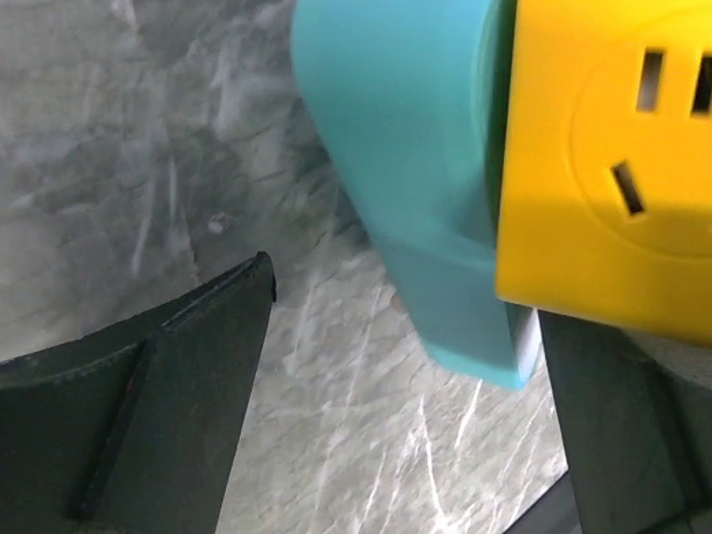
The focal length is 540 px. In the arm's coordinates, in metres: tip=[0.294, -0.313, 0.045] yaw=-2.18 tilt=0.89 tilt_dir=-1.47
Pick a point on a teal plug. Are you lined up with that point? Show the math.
Teal plug: pixel (401, 34)
Going straight down, the gripper lands at: (403, 272)
Offset right in the picture ~ -0.033 m
Offset up in the picture ~ 0.065 m
Picture right, in the arm's axes = (cos(yaw), sin(yaw)) = (cos(-2.18), sin(-2.18)) = (-0.572, -0.820)
Picture up, in the arm's axes = (-sin(yaw), cos(yaw)) = (0.820, -0.572)
Move = offset right * picture right + offset up * picture up = -0.033 * (-0.572, -0.820) + 0.065 * (0.820, -0.572) = (0.072, -0.010) m
New position = tip + move = (0.294, -0.313) + (0.072, -0.010) = (0.366, -0.323) m
Distance to move = sqrt(0.072**2 + (-0.010)**2) = 0.073 m
Lined up (within 0.02 m)? 0.073 >= 0.02, so no
